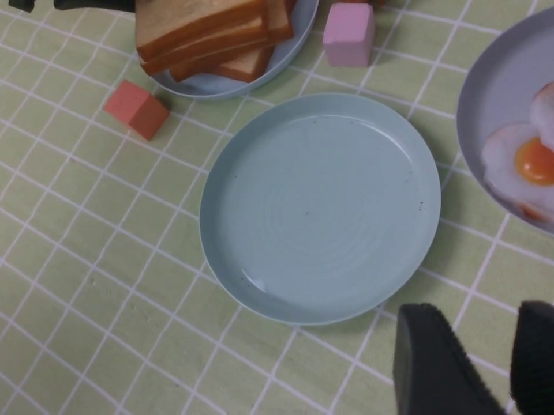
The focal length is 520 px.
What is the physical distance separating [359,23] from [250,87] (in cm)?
10.5

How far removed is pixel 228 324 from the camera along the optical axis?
1.311 feet

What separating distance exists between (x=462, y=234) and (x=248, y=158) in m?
0.181

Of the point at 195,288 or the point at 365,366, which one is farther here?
the point at 195,288

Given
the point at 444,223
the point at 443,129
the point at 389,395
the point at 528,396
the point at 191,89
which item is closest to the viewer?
the point at 528,396

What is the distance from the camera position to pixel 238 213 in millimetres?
428

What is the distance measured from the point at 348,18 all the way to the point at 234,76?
111mm

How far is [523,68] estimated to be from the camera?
1.303 ft

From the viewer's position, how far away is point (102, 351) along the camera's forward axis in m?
0.426

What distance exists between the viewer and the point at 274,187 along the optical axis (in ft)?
1.398

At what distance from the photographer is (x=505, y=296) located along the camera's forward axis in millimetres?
348

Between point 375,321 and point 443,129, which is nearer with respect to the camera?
point 375,321

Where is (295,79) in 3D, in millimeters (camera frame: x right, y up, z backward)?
(16, 112, -461)

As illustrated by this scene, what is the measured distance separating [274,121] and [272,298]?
148 mm

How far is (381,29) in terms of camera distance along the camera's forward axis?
0.453 m

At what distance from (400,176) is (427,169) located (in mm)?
23

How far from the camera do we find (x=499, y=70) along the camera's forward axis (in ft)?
1.313

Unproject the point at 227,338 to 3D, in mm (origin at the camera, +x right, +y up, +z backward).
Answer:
(-38, -100, -396)

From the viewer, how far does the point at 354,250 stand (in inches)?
15.29

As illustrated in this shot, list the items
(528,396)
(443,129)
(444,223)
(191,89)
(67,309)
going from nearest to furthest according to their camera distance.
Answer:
(528,396), (444,223), (443,129), (67,309), (191,89)

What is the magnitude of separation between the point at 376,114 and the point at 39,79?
0.373m

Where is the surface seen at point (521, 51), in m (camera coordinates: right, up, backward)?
(0.183, 0.117, -0.401)
